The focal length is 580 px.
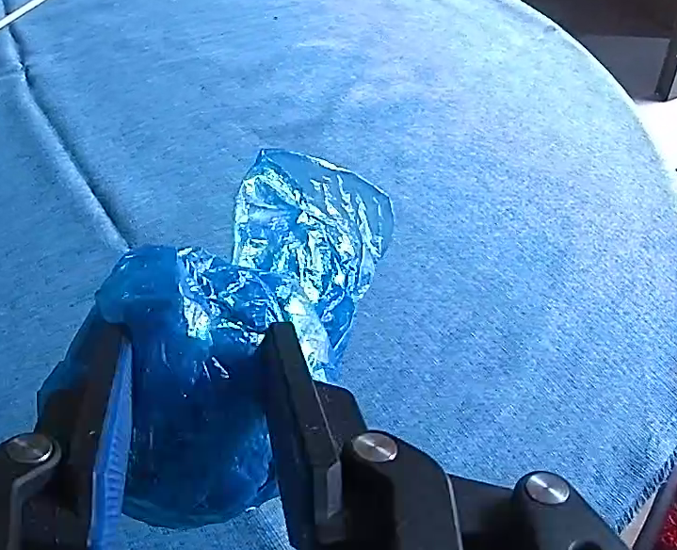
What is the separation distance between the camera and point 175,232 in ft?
1.111

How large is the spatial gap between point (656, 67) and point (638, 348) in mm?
1575

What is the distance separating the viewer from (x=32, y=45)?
488 mm

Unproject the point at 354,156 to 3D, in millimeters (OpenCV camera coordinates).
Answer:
(12, -77, 379)

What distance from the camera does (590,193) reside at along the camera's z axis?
358 mm

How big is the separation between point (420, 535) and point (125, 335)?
0.226 feet

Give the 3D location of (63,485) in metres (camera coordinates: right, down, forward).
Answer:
(-0.037, 0.032, 0.073)

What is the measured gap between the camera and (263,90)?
0.425m

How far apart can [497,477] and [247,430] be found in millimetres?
176

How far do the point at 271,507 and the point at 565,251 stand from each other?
0.709 feet

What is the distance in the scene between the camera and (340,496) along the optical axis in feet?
0.264

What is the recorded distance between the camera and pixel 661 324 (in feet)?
0.976

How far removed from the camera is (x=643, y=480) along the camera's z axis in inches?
9.64

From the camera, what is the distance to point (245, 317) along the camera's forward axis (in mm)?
120

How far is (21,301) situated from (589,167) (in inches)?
14.96

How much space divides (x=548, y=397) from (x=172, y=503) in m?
0.212

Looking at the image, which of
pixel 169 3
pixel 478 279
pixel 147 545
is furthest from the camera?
pixel 169 3

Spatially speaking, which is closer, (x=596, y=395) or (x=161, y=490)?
(x=161, y=490)

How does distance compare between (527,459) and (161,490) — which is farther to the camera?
(527,459)

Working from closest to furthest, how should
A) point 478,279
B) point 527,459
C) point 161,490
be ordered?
point 161,490 → point 527,459 → point 478,279

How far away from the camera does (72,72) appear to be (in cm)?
45.1

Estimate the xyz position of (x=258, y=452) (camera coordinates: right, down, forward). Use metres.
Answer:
(-0.016, 0.038, 0.120)

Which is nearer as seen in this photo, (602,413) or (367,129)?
(602,413)
